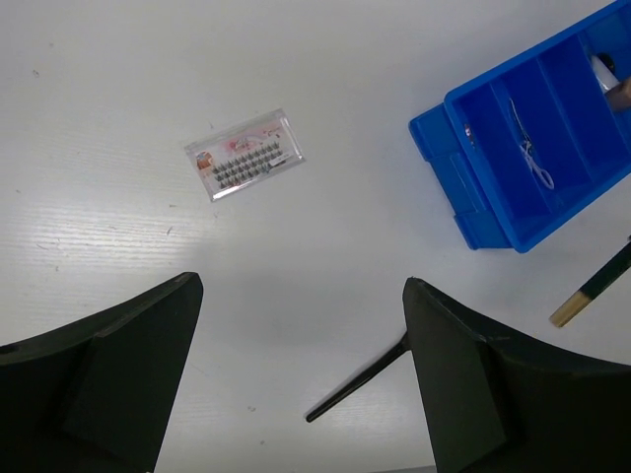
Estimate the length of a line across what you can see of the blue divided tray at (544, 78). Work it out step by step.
Actual size ≈ 19.4 cm
Opposite edges: (514, 58), (592, 201)
Apparent size = √((592 - 514)² + (201 - 58)²) = 163 px
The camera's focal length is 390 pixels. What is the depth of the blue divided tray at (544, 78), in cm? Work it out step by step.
Distance = focal length × actual size / apparent size = 390 × 19.4 / 163 = 46.4 cm
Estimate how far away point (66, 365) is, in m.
0.07
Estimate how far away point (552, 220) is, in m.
0.45
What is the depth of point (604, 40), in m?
0.55
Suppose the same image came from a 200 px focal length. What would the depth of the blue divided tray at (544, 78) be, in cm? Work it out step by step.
Distance = focal length × actual size / apparent size = 200 × 19.4 / 163 = 23.8 cm
